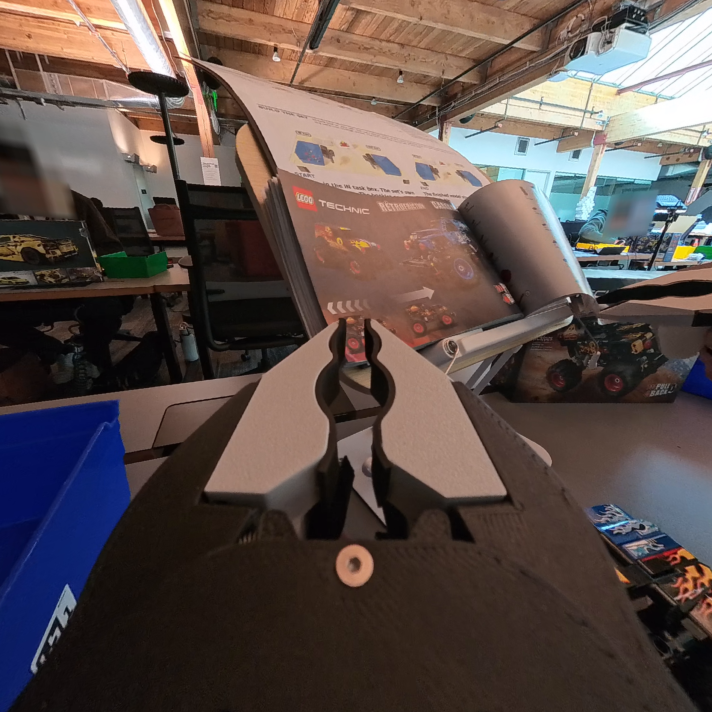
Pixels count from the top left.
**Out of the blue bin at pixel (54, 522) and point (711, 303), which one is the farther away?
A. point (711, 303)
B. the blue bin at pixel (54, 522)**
A. point (711, 303)

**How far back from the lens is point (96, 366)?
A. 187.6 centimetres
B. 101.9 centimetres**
A. 187.6 centimetres

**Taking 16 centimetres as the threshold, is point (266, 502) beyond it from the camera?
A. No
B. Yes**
A. No

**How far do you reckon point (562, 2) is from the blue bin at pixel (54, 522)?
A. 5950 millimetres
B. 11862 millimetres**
A. 5950 millimetres

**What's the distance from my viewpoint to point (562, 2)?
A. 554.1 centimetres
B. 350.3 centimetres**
B. 350.3 centimetres

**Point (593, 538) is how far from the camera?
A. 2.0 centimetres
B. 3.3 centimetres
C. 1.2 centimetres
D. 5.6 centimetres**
D. 5.6 centimetres

